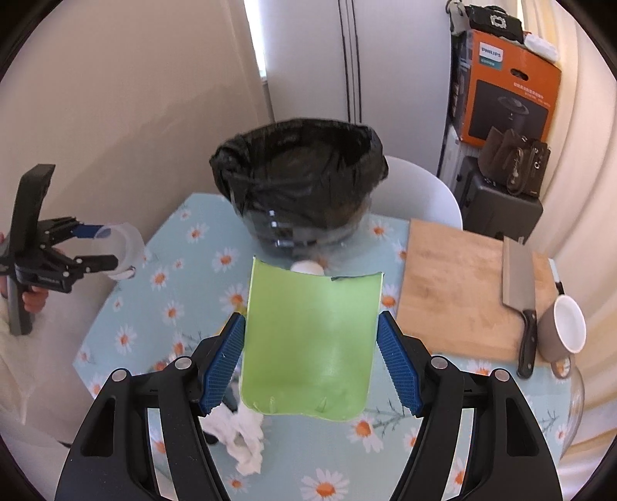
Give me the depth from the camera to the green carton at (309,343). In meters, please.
About 0.106 meters from the camera.
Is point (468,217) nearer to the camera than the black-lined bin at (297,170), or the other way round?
The black-lined bin at (297,170) is closest.
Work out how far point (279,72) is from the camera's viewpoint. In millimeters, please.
Approximately 1012 millimeters.
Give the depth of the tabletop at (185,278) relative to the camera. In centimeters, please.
Close to 42.3 centimeters.
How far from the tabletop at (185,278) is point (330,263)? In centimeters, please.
I get 28.2 centimeters.
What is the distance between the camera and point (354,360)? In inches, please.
Depth: 4.3 inches.
